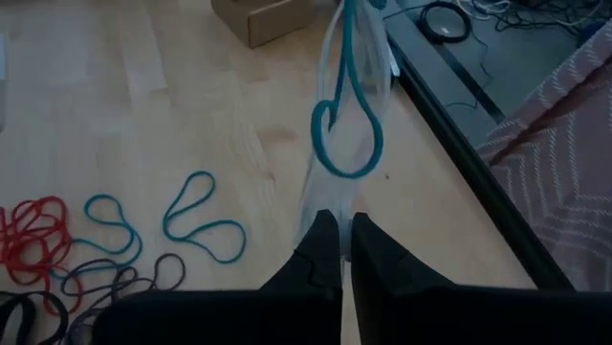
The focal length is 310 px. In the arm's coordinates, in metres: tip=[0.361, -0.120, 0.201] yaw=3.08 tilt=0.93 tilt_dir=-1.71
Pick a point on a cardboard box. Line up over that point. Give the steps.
Cardboard box: pixel (260, 19)
Spot straight below the gripper: (296, 314)
Gap right in the picture ≈ -0.060 m
Gap up in the picture ≈ 0.343 m
Picture right, in the arm's axes = (cos(yaw), sin(yaw)) = (cos(3.08), sin(3.08)) = (-0.998, 0.062)
Picture up, in the arm's axes = (-sin(yaw), cos(yaw)) = (-0.062, -0.998)
Move = gap right * picture right + gap up * picture up = -0.060 * (-0.998, 0.062) + 0.343 * (-0.062, -0.998) = (0.039, -0.346) m
Target = tip + move = (0.361, -0.120) + (0.039, -0.346) = (0.400, -0.466) m
Length of the move = sqrt(0.039^2 + (-0.346)^2) = 0.348 m
Lined up before the move (within 0.02 m)? 0.348 >= 0.02, so no
